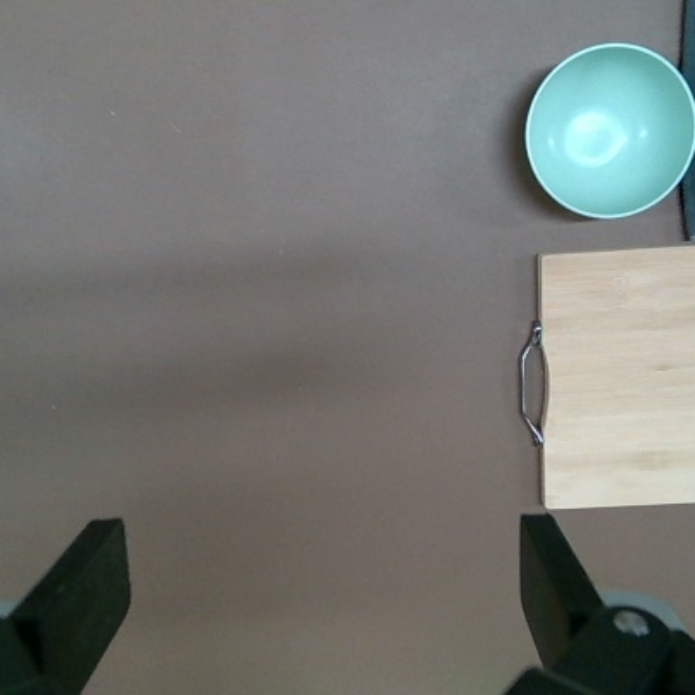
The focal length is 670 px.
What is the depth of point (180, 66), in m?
0.562
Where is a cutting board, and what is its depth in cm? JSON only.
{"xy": [682, 400], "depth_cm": 58.9}
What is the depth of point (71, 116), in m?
0.570
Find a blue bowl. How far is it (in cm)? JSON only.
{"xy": [613, 121], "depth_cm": 55.3}
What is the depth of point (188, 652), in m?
0.653
